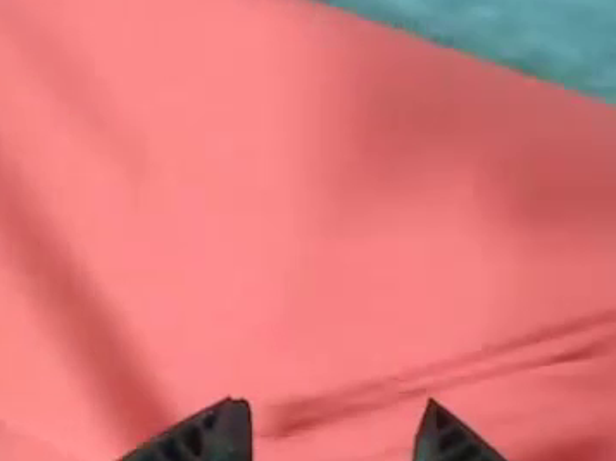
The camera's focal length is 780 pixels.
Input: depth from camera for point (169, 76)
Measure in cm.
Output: 16.2
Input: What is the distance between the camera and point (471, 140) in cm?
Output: 15.8
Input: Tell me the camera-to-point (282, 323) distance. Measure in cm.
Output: 17.4
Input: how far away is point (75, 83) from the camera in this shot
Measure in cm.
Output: 16.3
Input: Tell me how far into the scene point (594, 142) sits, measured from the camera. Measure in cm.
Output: 15.3
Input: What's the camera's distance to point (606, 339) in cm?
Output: 15.9
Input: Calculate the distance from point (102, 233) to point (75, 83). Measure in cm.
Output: 3.2
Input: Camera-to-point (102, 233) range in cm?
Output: 17.0
